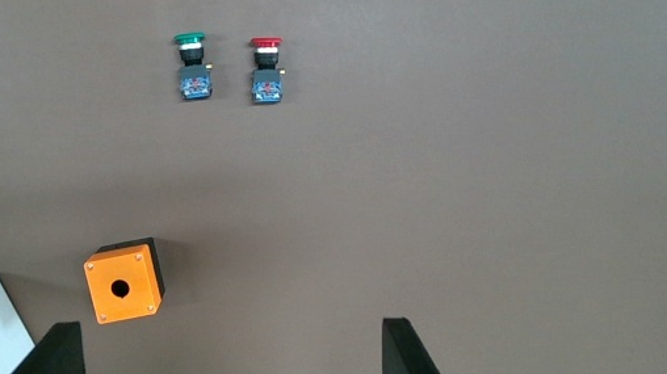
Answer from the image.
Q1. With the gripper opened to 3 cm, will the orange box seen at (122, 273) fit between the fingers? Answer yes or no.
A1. No.

